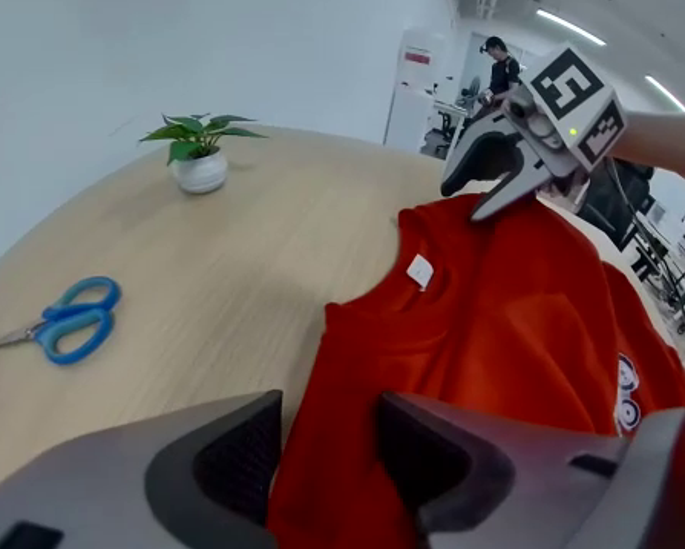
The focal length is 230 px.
- point (287, 359) depth (from camera): 12.3 centimetres
- point (471, 258) depth (from camera): 19.8 centimetres
- point (253, 384) depth (from camera): 11.1 centimetres
- point (143, 220) depth (from camera): 19.3 centimetres
- point (213, 341) depth (from camera): 12.3 centimetres
